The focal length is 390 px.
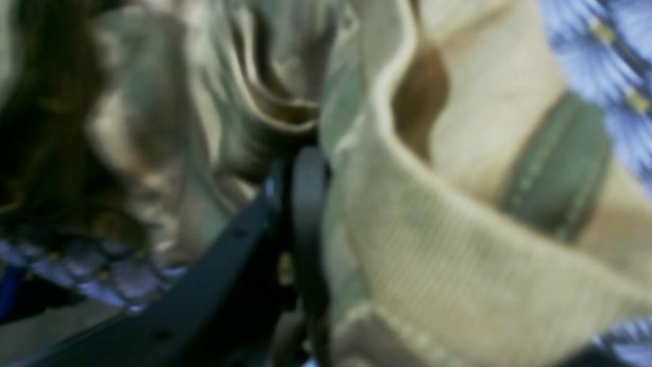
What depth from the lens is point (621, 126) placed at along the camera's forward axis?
145 millimetres

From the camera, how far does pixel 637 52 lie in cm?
14.1

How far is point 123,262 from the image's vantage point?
0.736 ft

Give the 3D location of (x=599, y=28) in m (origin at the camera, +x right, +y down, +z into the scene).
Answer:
(0.103, -0.058, 0.144)

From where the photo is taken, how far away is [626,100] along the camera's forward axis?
14.4 cm

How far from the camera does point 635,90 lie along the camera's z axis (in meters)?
0.142

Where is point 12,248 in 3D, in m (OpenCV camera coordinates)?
(-0.198, 0.041, 0.251)

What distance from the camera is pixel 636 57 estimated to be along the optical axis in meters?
0.141

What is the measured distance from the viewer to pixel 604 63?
14.5 centimetres

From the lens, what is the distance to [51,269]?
242mm

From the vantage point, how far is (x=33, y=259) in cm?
24.6
